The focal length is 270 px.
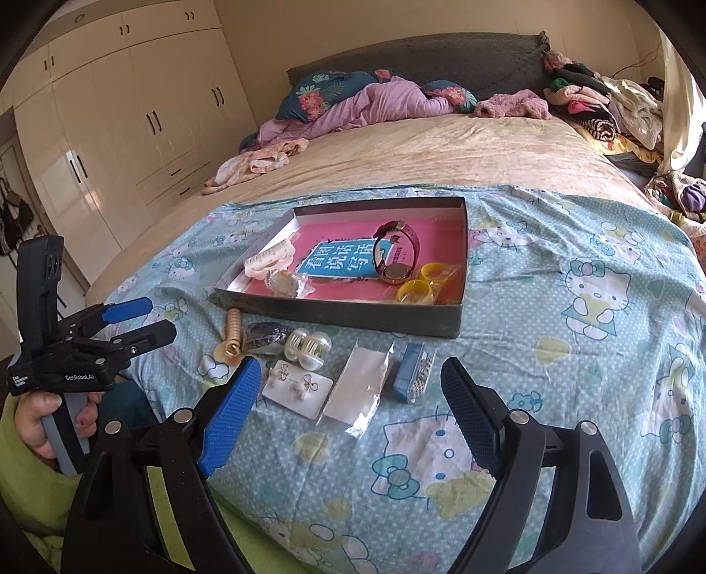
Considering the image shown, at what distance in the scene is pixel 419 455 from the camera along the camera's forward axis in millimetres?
169

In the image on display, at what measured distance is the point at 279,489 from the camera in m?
0.176

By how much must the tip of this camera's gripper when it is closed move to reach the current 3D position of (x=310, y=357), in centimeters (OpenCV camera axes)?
(-3.6, 2.3, 10.4)

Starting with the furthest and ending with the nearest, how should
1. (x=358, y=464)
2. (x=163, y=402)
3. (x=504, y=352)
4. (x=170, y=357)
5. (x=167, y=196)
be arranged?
(x=167, y=196), (x=170, y=357), (x=163, y=402), (x=504, y=352), (x=358, y=464)

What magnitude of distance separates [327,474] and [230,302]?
0.245 m

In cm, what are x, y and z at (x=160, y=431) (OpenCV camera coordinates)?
(-6.1, 4.5, 6.2)

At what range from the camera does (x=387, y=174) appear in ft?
1.968

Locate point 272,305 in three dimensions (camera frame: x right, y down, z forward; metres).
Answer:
(-0.086, 0.017, 0.292)

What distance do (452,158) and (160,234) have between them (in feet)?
3.365

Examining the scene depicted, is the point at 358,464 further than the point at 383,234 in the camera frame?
No

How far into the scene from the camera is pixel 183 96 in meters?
1.662

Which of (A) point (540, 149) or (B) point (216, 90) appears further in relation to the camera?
(B) point (216, 90)

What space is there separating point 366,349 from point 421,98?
1525 millimetres

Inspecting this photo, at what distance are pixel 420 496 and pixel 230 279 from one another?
1.135 feet

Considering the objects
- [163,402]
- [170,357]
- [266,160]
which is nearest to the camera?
[163,402]

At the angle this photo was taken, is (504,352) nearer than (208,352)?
Yes

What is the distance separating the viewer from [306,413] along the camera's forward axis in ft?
0.714

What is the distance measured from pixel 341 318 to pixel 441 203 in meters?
0.240

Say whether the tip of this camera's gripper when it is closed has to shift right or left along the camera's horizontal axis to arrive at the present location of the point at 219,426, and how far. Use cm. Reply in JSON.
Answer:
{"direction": "left", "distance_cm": 4.5}

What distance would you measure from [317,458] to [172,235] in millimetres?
875

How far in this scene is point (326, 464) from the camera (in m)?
0.183

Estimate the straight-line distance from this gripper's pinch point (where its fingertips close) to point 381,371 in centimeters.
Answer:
10.0

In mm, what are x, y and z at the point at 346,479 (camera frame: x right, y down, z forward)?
(-3, 145, 171)

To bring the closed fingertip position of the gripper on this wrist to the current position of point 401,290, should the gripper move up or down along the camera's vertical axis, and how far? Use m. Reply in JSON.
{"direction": "up", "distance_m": 0.036}

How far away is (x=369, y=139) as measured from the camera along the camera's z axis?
1.006m

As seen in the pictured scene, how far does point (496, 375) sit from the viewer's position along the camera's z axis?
0.632 ft

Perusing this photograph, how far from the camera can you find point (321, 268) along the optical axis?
36.3 cm
